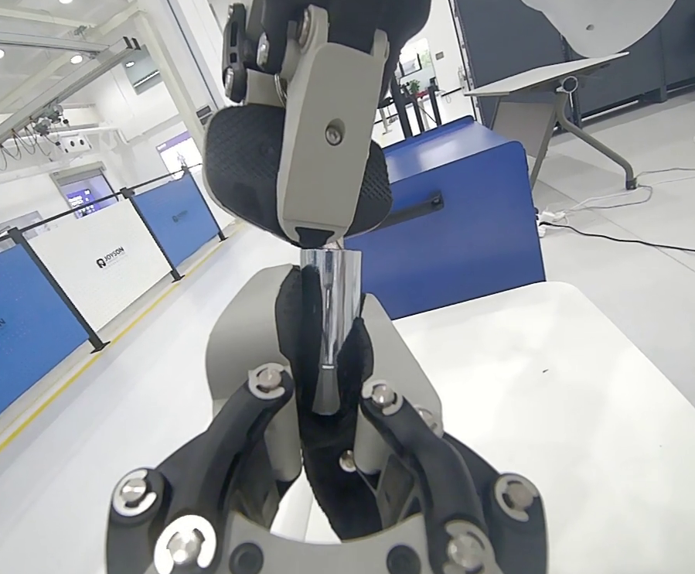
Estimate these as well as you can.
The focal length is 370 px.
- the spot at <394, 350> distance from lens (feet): 0.3
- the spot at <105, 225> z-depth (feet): 11.8
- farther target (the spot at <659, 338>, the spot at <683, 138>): spot at <683, 138>
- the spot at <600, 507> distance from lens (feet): 0.9
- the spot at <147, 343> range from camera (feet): 9.3
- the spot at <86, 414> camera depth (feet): 7.0
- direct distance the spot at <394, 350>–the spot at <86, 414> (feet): 8.9
